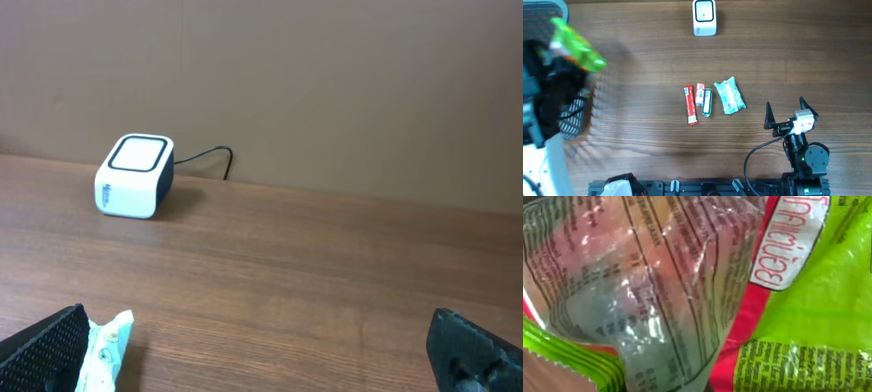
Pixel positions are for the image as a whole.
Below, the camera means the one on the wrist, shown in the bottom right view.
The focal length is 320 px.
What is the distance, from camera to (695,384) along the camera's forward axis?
8.0cm

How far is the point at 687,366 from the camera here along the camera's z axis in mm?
76

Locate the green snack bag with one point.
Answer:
(826,290)

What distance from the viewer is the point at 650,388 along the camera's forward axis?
0.07 m

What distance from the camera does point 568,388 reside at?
41.5cm

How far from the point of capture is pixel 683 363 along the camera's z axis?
0.08 meters
